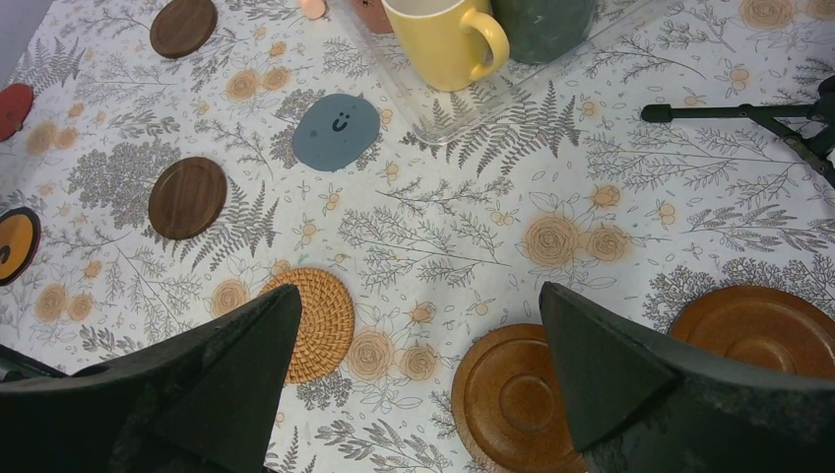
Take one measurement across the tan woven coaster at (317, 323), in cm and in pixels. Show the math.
True size ≈ 9.5 cm
Edges: (299, 268), (328, 374)
Size in pixels = sqrt((328 - 299)^2 + (374 - 268)^2) = 110 px
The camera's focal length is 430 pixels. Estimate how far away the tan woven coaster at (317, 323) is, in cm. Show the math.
Depth = focal length * true size / size in pixels = 430 * 9.5 / 110 = 37.1 cm
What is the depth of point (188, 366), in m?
0.081
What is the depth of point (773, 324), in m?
0.279
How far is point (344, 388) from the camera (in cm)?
34.2
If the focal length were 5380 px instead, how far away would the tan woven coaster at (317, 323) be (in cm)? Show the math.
Depth = focal length * true size / size in pixels = 5380 * 9.5 / 110 = 464.6 cm
